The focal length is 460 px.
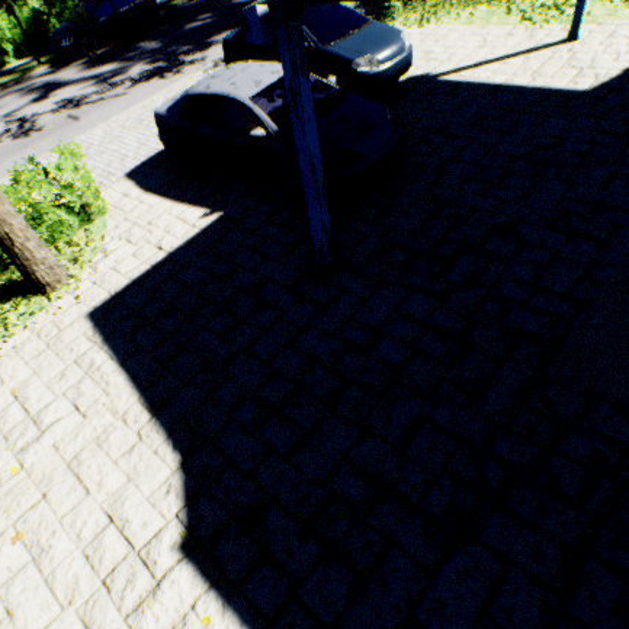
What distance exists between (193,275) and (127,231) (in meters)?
2.21

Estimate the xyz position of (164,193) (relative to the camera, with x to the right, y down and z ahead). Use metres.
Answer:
(-3.04, -2.42, 9.04)

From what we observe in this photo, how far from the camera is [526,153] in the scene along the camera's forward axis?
26.3ft

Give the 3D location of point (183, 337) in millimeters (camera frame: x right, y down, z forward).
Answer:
(-1800, 314, 6116)

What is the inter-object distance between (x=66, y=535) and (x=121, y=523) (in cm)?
59

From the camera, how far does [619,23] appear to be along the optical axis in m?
11.0

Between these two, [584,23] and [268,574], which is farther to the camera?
[584,23]

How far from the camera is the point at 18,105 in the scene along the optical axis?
15359mm

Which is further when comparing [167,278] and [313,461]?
[167,278]

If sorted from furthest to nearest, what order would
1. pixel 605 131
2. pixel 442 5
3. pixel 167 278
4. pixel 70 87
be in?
pixel 70 87 → pixel 442 5 → pixel 605 131 → pixel 167 278

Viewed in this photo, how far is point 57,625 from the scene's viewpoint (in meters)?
3.82

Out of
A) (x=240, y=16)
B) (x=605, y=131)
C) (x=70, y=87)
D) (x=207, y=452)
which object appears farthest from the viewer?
(x=240, y=16)

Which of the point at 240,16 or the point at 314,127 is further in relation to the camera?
the point at 240,16

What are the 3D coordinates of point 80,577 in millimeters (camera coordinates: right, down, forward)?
(-2202, 2462, 4084)

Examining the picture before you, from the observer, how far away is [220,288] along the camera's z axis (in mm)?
6734

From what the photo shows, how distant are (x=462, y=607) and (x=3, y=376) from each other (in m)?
6.14

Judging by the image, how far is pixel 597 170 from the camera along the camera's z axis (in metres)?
7.38

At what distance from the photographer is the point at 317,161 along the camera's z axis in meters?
5.62

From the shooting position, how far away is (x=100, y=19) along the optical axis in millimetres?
18033

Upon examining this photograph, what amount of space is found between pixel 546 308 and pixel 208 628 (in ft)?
15.7

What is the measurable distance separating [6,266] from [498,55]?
1124cm

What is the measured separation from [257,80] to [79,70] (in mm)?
13518

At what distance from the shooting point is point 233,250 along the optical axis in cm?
735
